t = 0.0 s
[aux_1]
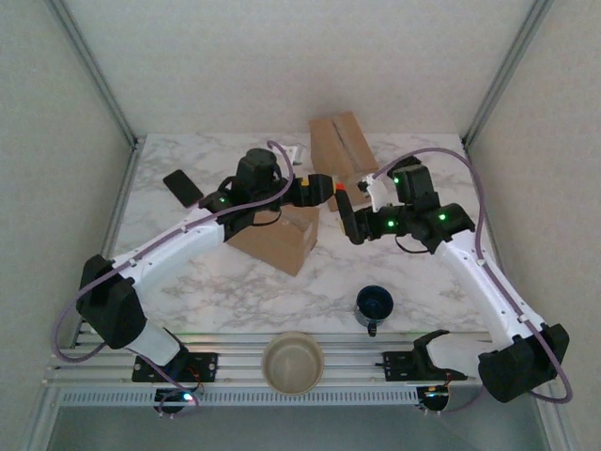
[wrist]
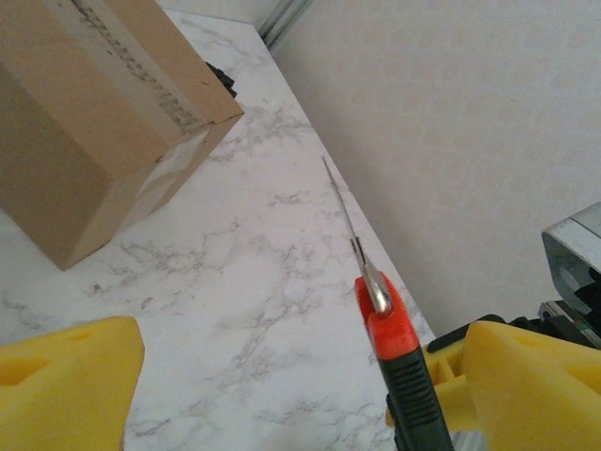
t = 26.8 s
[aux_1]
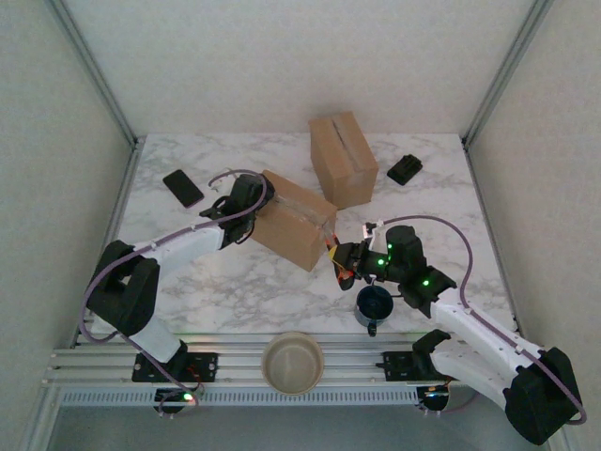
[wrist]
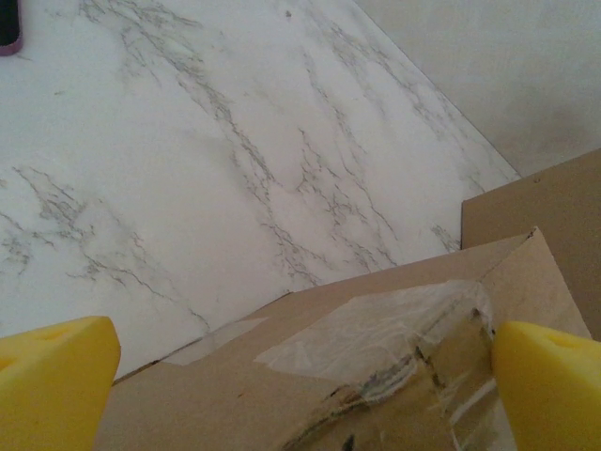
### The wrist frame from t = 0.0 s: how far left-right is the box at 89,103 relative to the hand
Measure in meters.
left: 0.13

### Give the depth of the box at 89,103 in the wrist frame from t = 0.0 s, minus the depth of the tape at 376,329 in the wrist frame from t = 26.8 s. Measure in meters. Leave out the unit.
0.11

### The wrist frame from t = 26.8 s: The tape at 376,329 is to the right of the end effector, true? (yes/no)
yes

